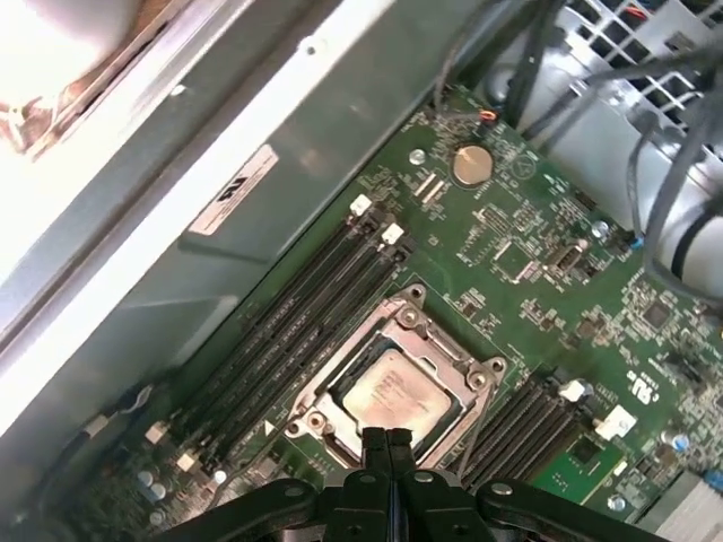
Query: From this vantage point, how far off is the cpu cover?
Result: 222 mm
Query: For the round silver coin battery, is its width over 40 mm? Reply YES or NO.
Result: NO
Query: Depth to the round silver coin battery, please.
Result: 223 mm
